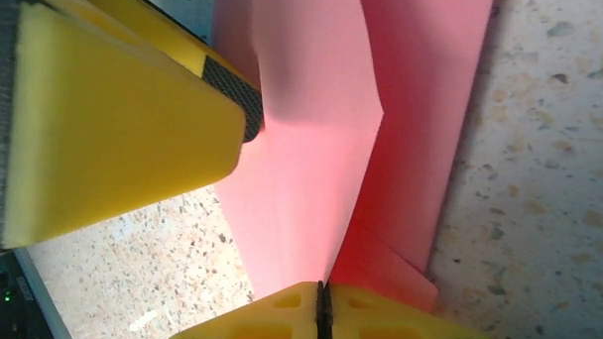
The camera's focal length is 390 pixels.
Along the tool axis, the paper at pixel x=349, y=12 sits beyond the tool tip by 2.0 cm.
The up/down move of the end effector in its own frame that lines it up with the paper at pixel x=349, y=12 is 6.3 cm up.
